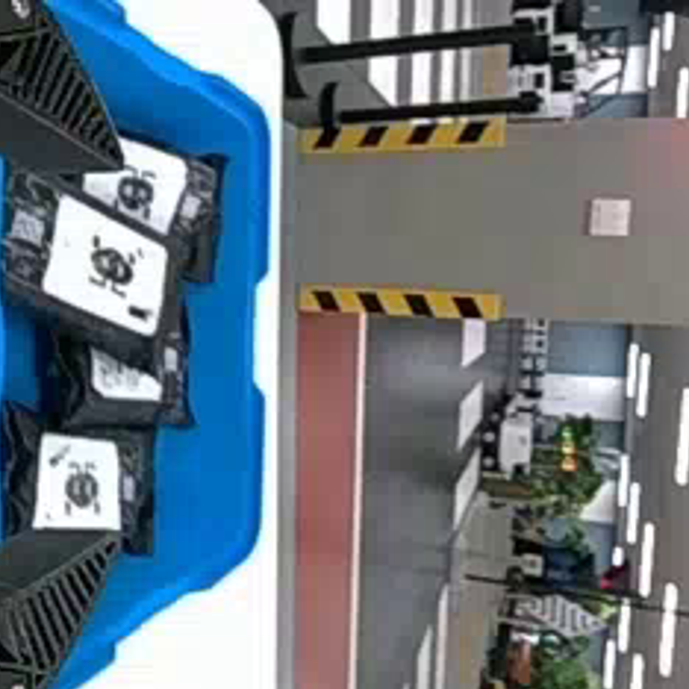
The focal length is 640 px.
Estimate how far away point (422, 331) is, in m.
4.989
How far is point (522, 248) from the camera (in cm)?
229.6
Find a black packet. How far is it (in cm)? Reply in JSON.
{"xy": [89, 269], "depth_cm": 32.2}
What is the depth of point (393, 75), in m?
3.722
